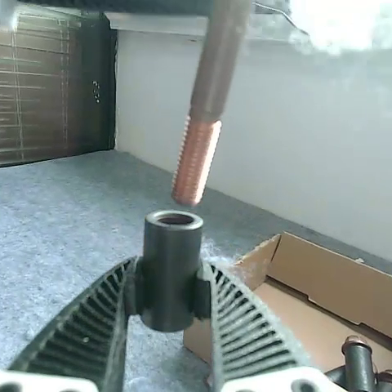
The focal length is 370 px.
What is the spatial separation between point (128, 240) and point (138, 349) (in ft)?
0.575

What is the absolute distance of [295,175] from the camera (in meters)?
0.524

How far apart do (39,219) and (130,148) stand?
0.326m

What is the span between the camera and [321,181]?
49.9 cm

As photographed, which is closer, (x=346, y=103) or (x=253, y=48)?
(x=346, y=103)

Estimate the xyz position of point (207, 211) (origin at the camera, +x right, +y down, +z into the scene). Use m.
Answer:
(0.016, 0.024, 0.549)

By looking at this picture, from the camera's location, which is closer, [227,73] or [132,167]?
[227,73]

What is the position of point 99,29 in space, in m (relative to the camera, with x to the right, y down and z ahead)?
(-0.184, -0.316, 0.703)

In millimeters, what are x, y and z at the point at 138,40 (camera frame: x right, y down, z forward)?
(-106, -287, 681)

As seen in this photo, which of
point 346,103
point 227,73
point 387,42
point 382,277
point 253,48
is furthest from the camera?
point 253,48

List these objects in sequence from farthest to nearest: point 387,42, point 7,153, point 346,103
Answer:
point 7,153 → point 346,103 → point 387,42

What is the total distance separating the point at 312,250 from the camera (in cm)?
36.3

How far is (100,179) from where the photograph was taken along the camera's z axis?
2.081 ft

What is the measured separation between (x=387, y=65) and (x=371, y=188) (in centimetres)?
14.2

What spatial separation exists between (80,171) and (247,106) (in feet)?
1.051

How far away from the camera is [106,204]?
1.775 feet

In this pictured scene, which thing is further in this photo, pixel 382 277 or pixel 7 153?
pixel 7 153

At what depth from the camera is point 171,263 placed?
112mm

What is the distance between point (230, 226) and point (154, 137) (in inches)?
11.29

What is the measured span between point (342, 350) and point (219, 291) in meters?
0.213

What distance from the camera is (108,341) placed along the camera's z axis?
0.285ft

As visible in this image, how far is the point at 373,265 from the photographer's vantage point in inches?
17.58

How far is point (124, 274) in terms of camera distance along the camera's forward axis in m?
0.110
